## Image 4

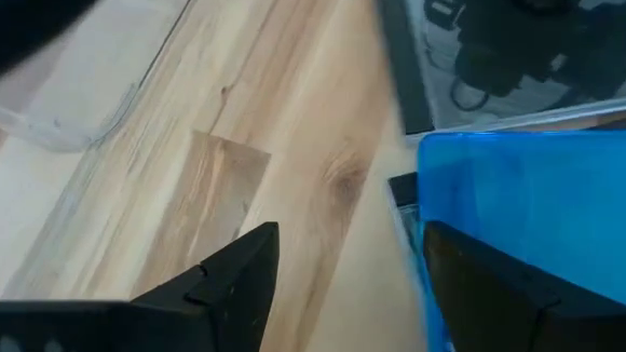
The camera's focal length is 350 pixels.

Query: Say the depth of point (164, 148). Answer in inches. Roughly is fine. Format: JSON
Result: {"value_in": 7}
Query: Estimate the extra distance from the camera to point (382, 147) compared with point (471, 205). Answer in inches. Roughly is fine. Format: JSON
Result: {"value_in": 1}
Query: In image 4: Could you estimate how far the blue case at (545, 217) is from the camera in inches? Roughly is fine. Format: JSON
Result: {"value_in": 5}
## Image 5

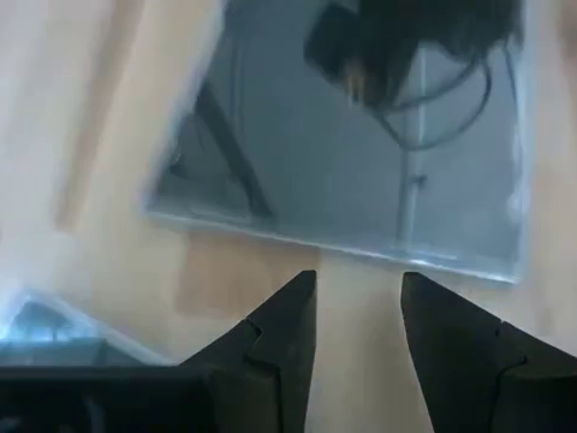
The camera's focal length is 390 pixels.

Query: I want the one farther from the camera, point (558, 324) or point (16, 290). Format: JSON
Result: {"value": "point (16, 290)"}
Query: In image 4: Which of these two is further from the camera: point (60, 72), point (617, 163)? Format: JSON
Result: {"value": "point (60, 72)"}
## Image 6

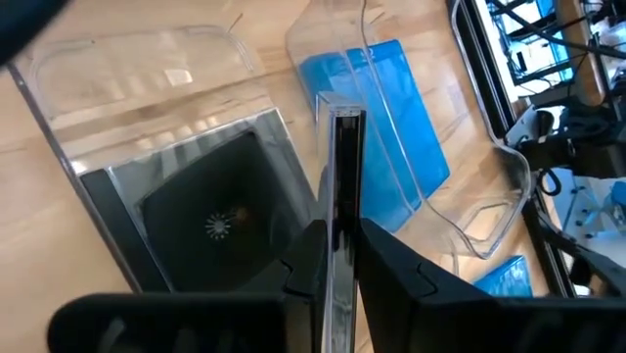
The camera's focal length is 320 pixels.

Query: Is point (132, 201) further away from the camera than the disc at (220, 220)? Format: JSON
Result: {"value": false}
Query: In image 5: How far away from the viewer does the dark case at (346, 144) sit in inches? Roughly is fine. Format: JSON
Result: {"value_in": 5}
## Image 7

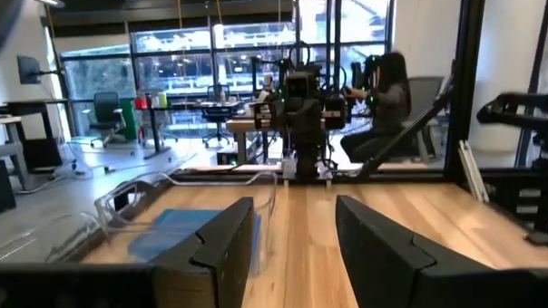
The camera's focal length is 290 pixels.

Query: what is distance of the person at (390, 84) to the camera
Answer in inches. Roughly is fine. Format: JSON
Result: {"value_in": 103}
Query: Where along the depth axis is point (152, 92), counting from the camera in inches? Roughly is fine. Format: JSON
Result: {"value_in": 184}
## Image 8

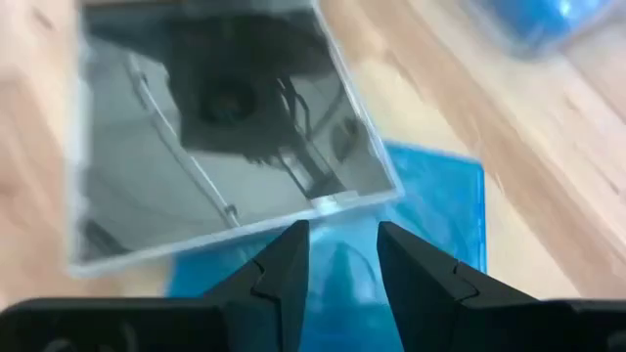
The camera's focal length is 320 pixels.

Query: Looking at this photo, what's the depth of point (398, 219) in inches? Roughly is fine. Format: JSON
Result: {"value_in": 6}
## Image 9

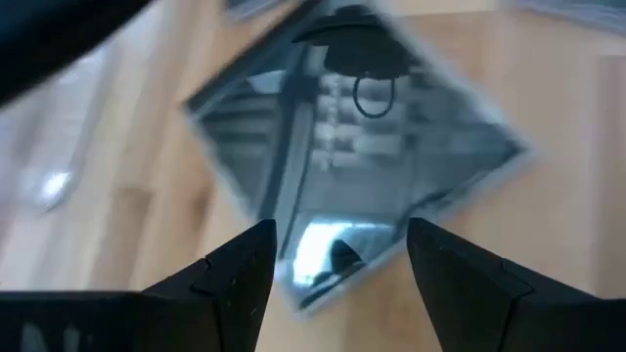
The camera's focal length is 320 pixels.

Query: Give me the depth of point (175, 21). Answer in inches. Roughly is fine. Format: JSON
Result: {"value_in": 9}
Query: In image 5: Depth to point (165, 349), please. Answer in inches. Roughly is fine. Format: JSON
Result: {"value_in": 5}
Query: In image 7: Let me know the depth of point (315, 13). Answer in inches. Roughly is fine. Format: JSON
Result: {"value_in": 170}
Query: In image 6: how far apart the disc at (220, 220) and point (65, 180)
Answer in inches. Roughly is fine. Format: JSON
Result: {"value_in": 4}
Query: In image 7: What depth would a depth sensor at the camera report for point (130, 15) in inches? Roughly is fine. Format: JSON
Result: {"value_in": 181}
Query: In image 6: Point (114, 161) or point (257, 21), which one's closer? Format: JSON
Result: {"value": "point (114, 161)"}
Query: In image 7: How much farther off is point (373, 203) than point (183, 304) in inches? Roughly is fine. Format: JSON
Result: {"value_in": 24}
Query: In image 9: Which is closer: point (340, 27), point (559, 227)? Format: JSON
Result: {"value": "point (559, 227)"}
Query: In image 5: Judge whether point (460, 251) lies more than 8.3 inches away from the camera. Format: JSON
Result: {"value": false}
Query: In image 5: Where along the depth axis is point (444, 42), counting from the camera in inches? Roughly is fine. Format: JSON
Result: {"value_in": 5}
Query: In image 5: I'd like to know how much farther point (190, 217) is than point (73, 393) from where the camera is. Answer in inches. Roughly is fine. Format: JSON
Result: {"value_in": 4}
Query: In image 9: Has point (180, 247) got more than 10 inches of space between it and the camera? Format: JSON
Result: {"value": false}
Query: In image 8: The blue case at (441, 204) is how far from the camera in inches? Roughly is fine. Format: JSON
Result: {"value_in": 6}
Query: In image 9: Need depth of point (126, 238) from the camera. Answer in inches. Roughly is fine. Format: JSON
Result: {"value_in": 8}
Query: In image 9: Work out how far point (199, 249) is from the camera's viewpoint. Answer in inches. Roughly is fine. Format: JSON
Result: {"value_in": 7}
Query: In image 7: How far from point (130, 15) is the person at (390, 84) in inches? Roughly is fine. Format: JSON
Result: {"value_in": 163}
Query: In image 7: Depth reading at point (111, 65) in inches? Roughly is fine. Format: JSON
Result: {"value_in": 185}
